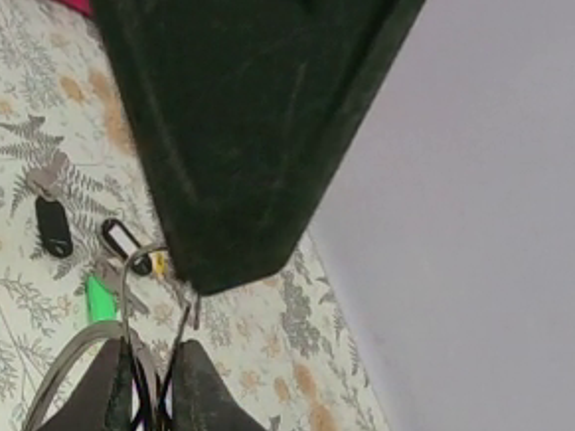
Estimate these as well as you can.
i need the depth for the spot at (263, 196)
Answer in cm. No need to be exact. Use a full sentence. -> The camera sees the spot at (263, 196) at a depth of 9 centimeters.
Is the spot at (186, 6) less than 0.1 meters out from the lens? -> Yes.
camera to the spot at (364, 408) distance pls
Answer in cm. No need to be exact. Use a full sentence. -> The spot at (364, 408) lies at roughly 72 centimeters from the camera.
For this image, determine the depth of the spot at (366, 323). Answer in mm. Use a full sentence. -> The spot at (366, 323) sits 788 millimeters from the camera.
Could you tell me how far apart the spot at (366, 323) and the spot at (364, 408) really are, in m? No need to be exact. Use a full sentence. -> Taking depth into account, the spot at (366, 323) and the spot at (364, 408) are 0.10 meters apart.
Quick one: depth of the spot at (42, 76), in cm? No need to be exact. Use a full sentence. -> The spot at (42, 76) appears at a camera distance of 55 centimeters.
